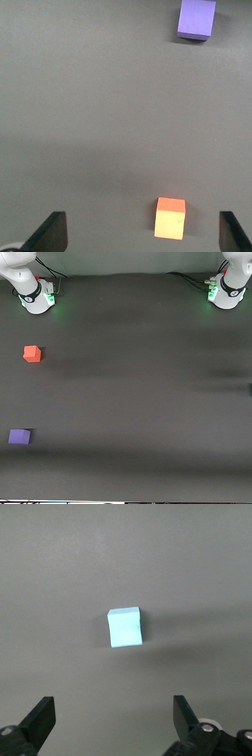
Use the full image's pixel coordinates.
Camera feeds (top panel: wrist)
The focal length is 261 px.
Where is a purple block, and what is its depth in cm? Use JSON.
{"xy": [197, 17], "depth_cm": 47.2}
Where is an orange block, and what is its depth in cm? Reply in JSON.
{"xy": [170, 220], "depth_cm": 54.8}
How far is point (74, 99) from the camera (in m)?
0.574
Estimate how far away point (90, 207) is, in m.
0.616
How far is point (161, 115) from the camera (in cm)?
56.4
